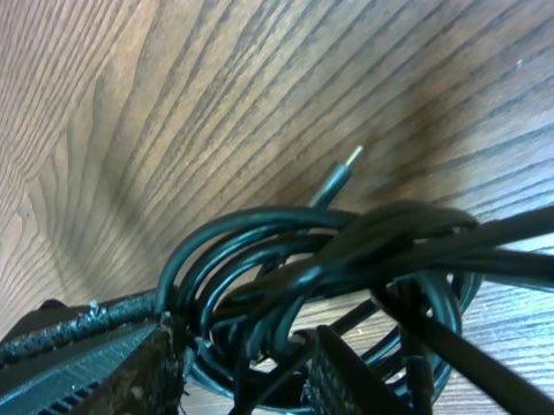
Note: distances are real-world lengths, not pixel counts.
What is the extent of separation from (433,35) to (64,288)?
1.110 feet

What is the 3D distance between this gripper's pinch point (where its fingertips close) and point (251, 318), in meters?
0.007

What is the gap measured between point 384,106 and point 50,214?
0.258m

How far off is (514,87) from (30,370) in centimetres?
16.6

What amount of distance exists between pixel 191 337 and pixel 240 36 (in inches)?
4.43

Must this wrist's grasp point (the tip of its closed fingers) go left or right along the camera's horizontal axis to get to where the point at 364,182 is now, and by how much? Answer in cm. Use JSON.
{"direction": "right", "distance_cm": 4.1}

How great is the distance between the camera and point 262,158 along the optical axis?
0.547ft

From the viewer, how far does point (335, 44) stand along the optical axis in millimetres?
132

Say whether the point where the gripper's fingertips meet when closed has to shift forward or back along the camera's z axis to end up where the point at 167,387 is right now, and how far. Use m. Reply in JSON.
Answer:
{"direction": "back", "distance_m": 0.022}

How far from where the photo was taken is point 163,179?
201 millimetres

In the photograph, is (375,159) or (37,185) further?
(37,185)

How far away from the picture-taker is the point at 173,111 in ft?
0.581

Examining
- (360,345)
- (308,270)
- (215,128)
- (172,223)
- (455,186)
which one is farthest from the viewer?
(172,223)

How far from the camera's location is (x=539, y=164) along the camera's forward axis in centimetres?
12.3

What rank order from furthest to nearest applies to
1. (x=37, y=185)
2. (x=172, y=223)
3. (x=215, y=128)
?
(x=37, y=185)
(x=172, y=223)
(x=215, y=128)

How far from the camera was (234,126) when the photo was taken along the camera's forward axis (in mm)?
166

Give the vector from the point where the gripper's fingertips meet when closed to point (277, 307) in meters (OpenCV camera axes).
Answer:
(0.006, -0.009, 0.002)

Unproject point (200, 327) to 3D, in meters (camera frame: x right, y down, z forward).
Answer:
(-0.021, 0.034, 0.103)

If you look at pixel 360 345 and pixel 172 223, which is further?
pixel 172 223

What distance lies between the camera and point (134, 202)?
222mm

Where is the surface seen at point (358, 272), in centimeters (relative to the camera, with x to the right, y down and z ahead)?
(2.0, 1.6, 9.3)

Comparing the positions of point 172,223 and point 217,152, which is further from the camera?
point 172,223

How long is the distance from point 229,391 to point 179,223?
11.9 cm

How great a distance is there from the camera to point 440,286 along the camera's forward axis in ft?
0.311

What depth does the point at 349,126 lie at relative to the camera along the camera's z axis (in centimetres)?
14.4

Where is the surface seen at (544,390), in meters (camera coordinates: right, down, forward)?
(0.109, 0.075, 0.160)

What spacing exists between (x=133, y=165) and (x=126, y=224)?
1.86 inches
